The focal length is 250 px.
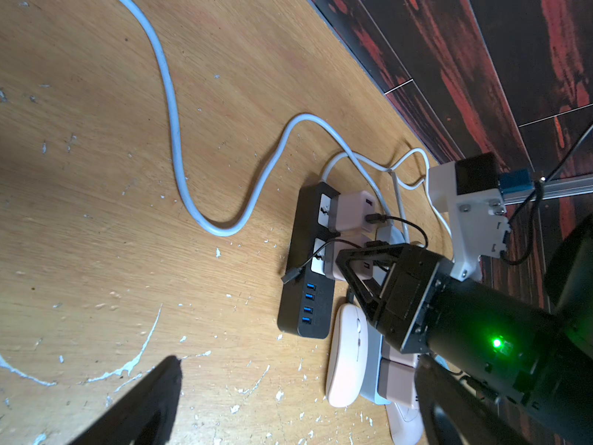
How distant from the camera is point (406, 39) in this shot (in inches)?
15.47

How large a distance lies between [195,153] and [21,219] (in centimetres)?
12.2

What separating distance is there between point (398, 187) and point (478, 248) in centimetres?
28.0

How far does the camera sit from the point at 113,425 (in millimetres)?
61

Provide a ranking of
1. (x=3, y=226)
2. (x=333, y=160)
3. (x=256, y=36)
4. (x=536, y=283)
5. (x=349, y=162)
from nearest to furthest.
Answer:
1. (x=3, y=226)
2. (x=256, y=36)
3. (x=333, y=160)
4. (x=349, y=162)
5. (x=536, y=283)

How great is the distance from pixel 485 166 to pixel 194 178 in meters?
0.235

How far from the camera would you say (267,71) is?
0.296 meters

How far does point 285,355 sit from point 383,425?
8.86 inches

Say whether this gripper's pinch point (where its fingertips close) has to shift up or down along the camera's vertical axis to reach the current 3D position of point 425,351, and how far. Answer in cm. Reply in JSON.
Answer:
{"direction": "down", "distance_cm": 3.7}

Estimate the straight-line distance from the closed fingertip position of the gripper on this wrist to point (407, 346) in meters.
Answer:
0.114

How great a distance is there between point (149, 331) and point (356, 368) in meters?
0.234

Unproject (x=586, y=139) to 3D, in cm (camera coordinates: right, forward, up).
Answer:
(57.2, 50.1, 15.4)

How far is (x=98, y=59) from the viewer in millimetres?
185

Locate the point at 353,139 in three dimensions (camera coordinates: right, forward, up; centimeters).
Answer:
(9.0, 39.8, 12.3)

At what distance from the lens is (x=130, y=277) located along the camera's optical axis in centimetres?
18.3

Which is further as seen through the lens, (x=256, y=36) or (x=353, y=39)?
(x=353, y=39)

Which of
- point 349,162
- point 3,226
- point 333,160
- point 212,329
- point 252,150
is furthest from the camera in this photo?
point 349,162

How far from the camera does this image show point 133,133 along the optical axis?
0.195m

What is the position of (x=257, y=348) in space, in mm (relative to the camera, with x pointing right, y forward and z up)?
(-39, 245, -117)

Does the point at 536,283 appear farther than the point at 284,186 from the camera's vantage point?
Yes

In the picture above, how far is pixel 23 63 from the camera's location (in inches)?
6.25

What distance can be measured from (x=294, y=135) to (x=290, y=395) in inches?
10.93

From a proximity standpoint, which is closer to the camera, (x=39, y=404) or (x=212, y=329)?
(x=39, y=404)

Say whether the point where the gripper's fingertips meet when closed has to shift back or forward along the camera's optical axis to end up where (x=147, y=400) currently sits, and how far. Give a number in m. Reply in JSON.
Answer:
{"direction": "back", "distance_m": 0.023}

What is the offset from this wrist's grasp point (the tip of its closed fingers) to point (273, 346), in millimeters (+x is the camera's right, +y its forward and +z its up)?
(-23, 163, -69)

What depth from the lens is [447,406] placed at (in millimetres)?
74

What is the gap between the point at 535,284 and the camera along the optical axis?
25.02 inches
